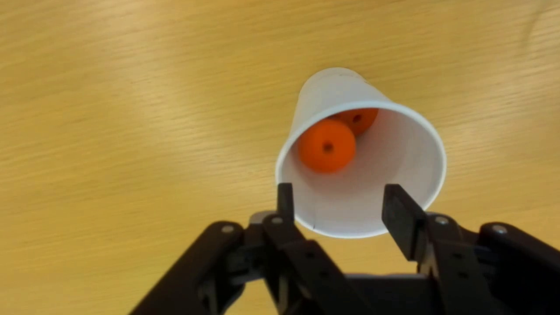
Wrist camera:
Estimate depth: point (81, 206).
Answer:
~322 millimetres
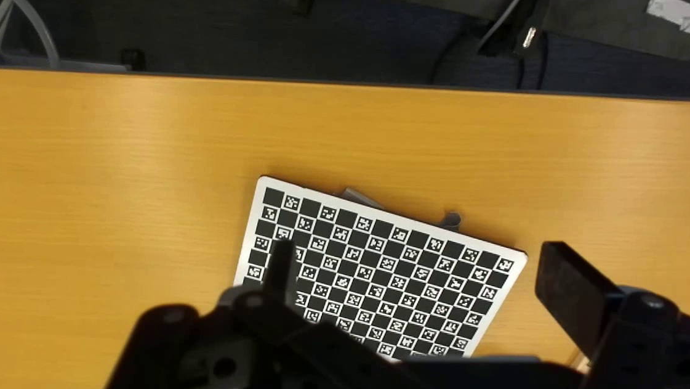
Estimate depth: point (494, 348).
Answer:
~556 millimetres
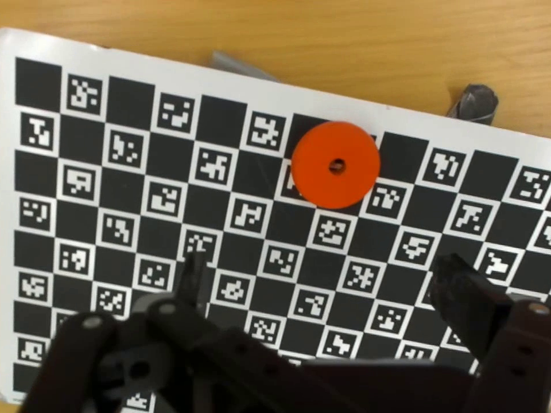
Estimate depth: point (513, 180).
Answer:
~194 millimetres
